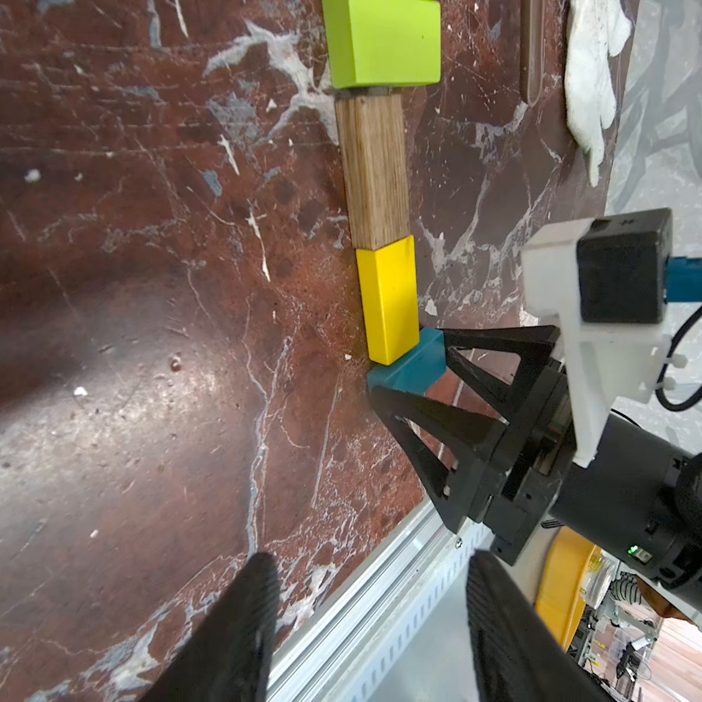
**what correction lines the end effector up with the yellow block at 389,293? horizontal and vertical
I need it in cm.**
1 cm right; 2 cm up.

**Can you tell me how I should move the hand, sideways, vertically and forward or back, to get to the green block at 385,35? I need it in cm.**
1 cm right; 12 cm up; 14 cm forward.

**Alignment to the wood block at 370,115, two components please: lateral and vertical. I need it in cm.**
0 cm left; 10 cm up.

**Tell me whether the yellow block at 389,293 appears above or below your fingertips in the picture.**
Above.

